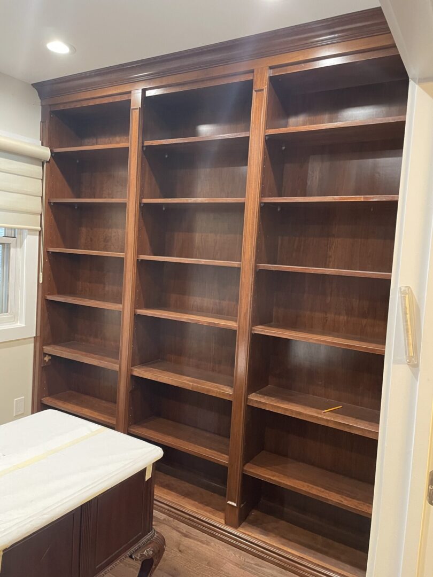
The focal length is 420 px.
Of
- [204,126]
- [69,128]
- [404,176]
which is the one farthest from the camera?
[69,128]

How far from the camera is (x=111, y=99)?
2670 mm

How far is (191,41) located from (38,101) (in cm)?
141

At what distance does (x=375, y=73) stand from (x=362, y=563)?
2.42 m

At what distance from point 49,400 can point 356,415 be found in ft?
7.13

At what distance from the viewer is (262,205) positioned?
219cm

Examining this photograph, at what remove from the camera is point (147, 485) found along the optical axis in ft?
5.55

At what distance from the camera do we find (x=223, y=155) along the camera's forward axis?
2.60 metres

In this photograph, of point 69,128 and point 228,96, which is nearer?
point 228,96

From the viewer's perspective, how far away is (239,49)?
2.15m

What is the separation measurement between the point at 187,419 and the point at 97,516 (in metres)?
1.35

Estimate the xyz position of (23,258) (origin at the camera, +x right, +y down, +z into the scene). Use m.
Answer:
(-1.38, -0.22, 3.01)

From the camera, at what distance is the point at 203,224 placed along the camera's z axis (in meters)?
2.69

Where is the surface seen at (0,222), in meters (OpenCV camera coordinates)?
(-1.43, -0.44, 2.78)

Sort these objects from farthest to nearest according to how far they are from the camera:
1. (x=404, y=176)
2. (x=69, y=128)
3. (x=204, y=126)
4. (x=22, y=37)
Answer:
(x=69, y=128), (x=204, y=126), (x=22, y=37), (x=404, y=176)

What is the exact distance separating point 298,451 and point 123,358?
119cm

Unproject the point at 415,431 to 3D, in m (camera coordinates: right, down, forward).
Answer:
(0.41, 0.29, 0.86)

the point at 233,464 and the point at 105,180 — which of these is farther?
the point at 105,180

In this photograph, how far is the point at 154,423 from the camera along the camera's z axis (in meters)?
2.77

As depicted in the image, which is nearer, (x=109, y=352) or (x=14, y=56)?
(x=14, y=56)

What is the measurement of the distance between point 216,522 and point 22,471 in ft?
4.08

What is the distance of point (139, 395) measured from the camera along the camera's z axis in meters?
2.75

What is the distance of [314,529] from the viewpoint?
235 cm
